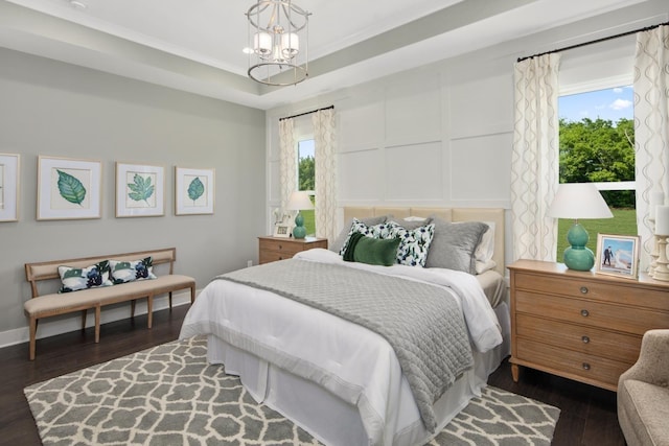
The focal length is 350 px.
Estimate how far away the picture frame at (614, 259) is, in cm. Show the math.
Endpoints: (617, 235), (617, 276)
Physical span ~ 26.9 cm
Span in pixels = 276 - 235 = 41 px
Distance = focal length * physical span / span in pixels = 350 * 26.9 / 41 = 229.6 cm
